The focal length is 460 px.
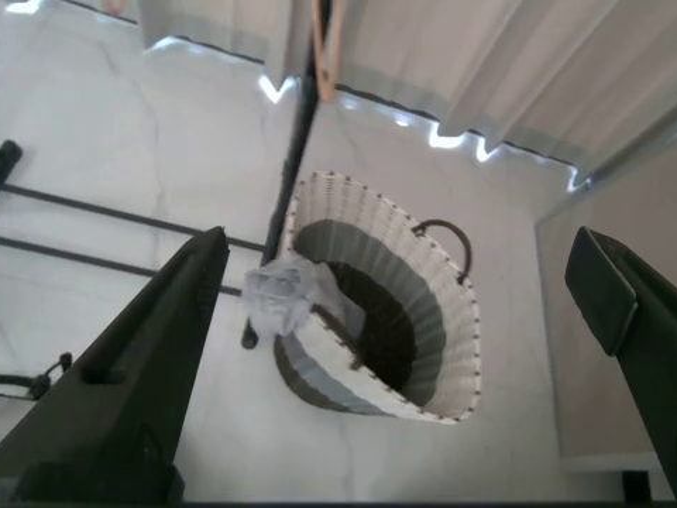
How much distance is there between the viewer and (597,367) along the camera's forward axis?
1.21 metres

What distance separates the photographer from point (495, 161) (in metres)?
1.66

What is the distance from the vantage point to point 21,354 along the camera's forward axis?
3.528 ft

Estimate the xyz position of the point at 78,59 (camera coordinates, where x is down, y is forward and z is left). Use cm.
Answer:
(-58.8, 143.2, 78.7)

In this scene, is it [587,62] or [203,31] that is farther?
[203,31]

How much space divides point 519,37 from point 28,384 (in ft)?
5.00

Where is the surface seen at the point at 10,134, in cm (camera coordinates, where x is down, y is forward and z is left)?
(-32.3, 128.9, 88.7)

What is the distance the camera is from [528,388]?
1316mm

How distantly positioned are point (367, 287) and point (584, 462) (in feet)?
2.41

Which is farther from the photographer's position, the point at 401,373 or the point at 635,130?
the point at 635,130

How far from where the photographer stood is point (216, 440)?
109.2 centimetres

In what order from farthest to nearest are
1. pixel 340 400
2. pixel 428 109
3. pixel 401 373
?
pixel 428 109
pixel 401 373
pixel 340 400

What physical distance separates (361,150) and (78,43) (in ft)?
3.06

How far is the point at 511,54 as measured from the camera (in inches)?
52.85

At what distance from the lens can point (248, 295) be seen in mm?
775

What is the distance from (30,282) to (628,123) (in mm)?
1806

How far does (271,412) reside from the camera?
1140mm

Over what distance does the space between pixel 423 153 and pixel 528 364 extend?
0.78 metres

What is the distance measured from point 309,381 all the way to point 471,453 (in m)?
0.53

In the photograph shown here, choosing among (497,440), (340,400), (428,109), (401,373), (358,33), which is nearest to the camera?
(340,400)

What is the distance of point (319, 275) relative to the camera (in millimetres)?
766

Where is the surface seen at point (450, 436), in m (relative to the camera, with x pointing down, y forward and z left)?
(0.488, 1.210, -0.299)

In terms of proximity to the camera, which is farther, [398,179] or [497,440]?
[398,179]
